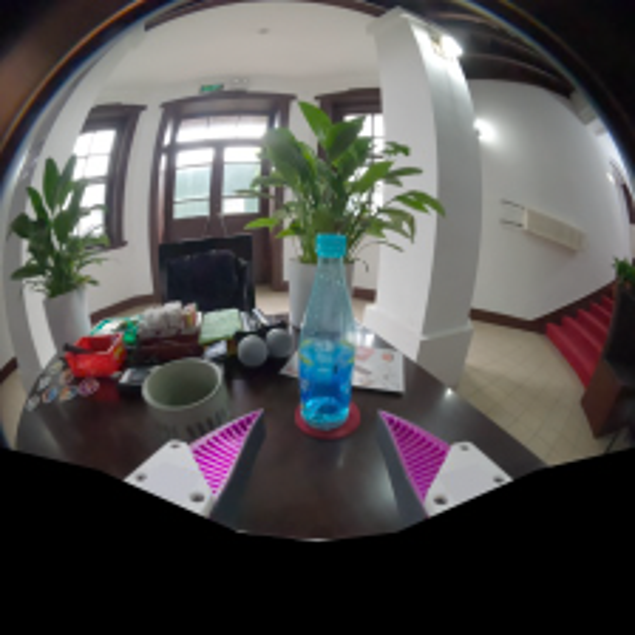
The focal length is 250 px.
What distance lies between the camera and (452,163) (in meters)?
0.90

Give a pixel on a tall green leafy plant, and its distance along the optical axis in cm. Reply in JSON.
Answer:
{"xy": [335, 177], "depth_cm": 51.1}

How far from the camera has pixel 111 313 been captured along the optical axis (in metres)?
2.41

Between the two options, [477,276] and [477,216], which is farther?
[477,276]

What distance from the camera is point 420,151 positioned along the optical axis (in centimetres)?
94.6

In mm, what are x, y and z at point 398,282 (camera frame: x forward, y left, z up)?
(1285, -428, 184)

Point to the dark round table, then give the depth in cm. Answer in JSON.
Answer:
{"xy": [313, 469], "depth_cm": 23.1}

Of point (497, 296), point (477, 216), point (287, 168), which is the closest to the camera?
point (287, 168)

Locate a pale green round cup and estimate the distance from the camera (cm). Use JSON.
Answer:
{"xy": [182, 386], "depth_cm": 26.3}

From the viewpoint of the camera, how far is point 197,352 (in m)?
0.43

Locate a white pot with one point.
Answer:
[66, 316]

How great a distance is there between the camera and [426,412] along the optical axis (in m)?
0.31

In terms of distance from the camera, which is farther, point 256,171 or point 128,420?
point 256,171

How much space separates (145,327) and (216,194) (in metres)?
3.38

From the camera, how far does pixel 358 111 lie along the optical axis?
255.5 centimetres

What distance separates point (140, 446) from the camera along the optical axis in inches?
8.42

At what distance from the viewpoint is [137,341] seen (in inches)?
16.16

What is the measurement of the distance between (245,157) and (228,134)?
1.628ft

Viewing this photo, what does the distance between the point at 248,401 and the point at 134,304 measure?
351.2 cm

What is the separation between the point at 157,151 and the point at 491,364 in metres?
4.48

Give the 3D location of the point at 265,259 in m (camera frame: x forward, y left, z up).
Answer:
(3.704, 0.835, 0.877)
